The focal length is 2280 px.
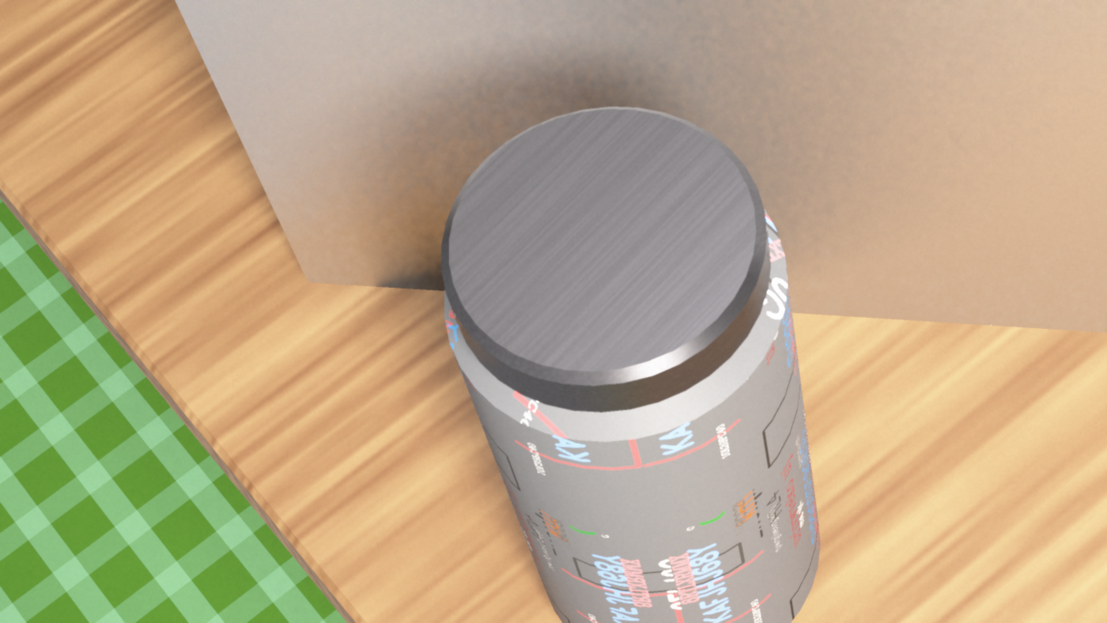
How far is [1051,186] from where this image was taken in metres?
0.542

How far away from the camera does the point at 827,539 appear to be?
0.578 metres

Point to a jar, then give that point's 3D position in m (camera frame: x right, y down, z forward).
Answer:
(636, 369), at (0.016, 0.011, 0.436)

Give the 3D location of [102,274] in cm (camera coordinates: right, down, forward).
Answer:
(-13.0, -1.1, 65.5)

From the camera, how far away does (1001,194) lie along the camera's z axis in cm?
54.8

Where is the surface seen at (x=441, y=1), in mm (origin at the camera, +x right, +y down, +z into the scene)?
(-25, -70, 517)

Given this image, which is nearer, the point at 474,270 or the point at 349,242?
the point at 474,270

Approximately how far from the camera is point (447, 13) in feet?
1.709

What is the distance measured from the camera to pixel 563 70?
1.748ft

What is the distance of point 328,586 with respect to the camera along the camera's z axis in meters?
0.595

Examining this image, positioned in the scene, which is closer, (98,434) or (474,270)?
(474,270)

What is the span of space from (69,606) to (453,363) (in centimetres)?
101.3

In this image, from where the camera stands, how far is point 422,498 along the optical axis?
602 mm

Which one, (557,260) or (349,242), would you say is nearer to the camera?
(557,260)

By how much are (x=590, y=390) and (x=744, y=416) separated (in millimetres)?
40

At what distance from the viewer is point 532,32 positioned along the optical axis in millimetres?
522

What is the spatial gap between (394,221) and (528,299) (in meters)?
0.164

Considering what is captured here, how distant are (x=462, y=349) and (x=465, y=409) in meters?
0.150
